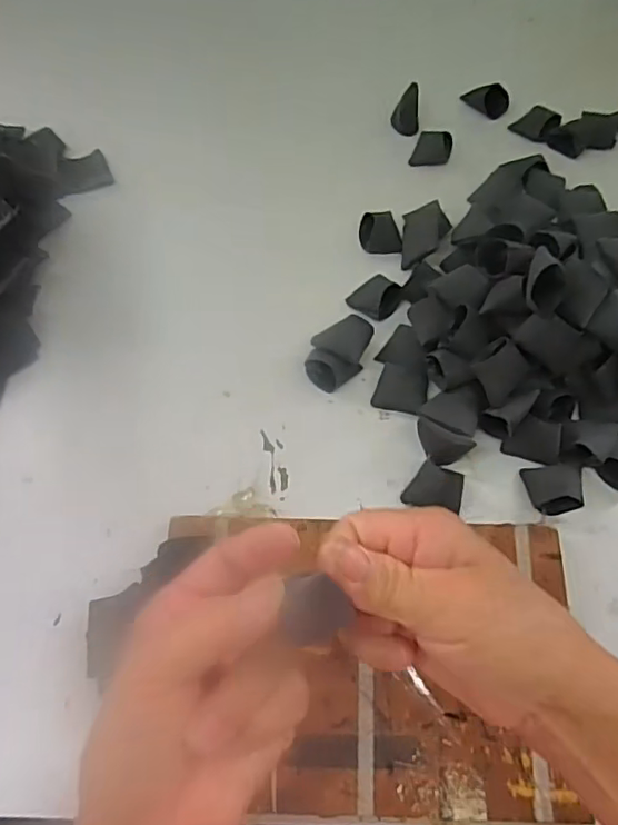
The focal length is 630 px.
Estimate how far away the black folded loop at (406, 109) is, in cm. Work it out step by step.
Edge pixels: (411, 82), (411, 136)
Actual size ≈ 5.4 cm
Apparent size = 136 − 82 = 54 px
Depth = focal length × actual size ÷ apparent size = 630 × 5.4 ÷ 54 = 63.0 cm
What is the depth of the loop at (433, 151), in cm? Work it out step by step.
Edge pixels: (413, 150), (452, 150)
Actual size ≈ 3.8 cm
Apparent size = 452 − 413 = 39 px
Depth = focal length × actual size ÷ apparent size = 630 × 3.8 ÷ 39 = 61.4 cm
